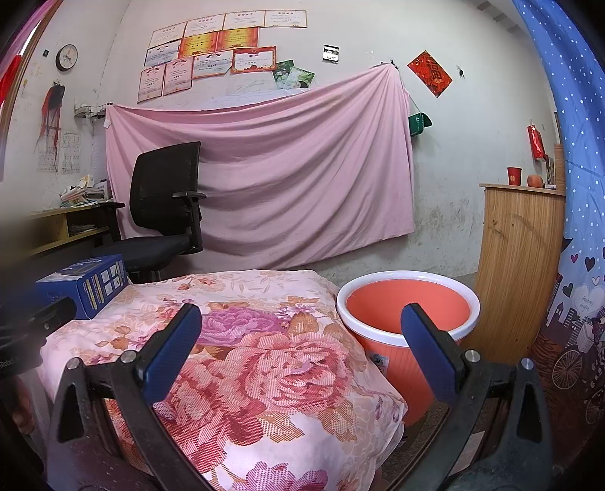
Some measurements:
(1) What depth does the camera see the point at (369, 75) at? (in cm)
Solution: 114.1 centimetres.
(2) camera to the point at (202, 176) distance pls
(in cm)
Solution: 115.4 centimetres.
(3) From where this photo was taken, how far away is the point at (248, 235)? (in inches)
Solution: 48.6 inches.
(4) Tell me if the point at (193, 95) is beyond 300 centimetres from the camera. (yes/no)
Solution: No.
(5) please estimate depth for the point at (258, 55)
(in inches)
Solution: 42.6 inches.
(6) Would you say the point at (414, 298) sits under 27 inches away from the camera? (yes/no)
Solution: Yes.
